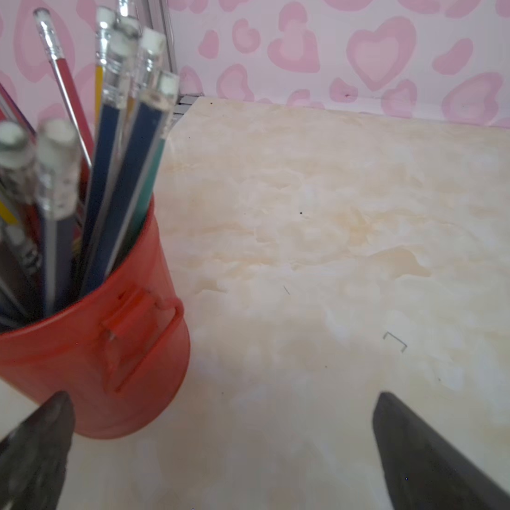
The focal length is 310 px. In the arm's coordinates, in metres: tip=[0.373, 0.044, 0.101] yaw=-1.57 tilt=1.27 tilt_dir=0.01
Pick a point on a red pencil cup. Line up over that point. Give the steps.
Red pencil cup: at (109, 351)
Going straight down, the gripper lands at: (228, 477)
Offset right in the image ≈ -0.039 m
Offset up in the image ≈ 0.021 m
Image right, in the arm's axes = (cos(yaw), sin(yaw)) = (cos(-1.57), sin(-1.57)) = (0.001, -1.000)
Image up, in the arm's axes = (-sin(yaw), cos(yaw)) = (1.000, 0.001)
Move = offset right × image right + offset up × image up = -0.039 × (0.001, -1.000) + 0.021 × (1.000, 0.001) = (0.021, 0.039) m
Target = tip + move = (0.373, 0.044) + (0.021, 0.039) = (0.394, 0.083) m
Length of the move = √(0.021² + 0.039²) = 0.044 m
Lined up to begin with (within 0.02 m)? 0.044 ≥ 0.02, so no
